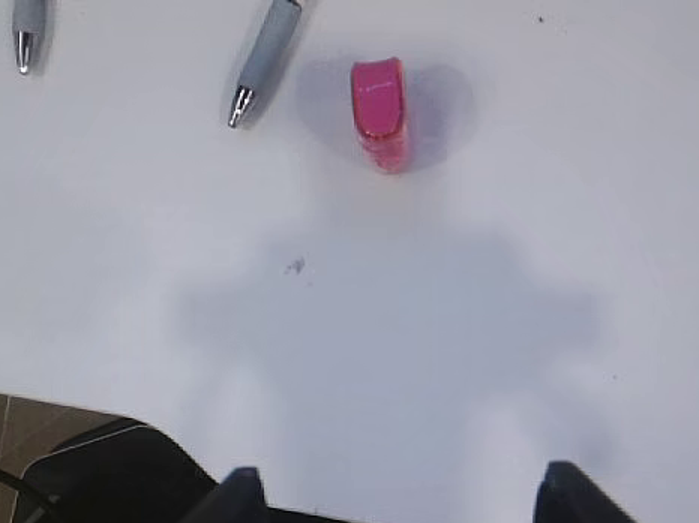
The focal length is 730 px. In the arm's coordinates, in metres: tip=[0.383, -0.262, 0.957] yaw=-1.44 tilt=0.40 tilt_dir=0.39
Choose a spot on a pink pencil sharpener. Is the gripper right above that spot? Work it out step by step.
Pink pencil sharpener: at (380, 108)
Where the gripper would land: (434, 378)
Gap right in the image: about -0.018 m
Gap up in the image: about 0.099 m
Image right, in the arm's axes = (cos(yaw), sin(yaw)) = (cos(-1.44), sin(-1.44)) = (0.130, -0.991)
Image up, in the arm's axes = (-sin(yaw), cos(yaw)) = (0.991, 0.130)
Move = gap right * image right + gap up * image up = -0.018 * (0.130, -0.991) + 0.099 * (0.991, 0.130) = (0.096, 0.031) m
New position = tip + move = (0.383, -0.262) + (0.096, 0.031) = (0.479, -0.231) m
Length of the move = sqrt(0.096^2 + 0.031^2) = 0.101 m
Lined up (within 0.02 m)? 0.101 >= 0.02, so no
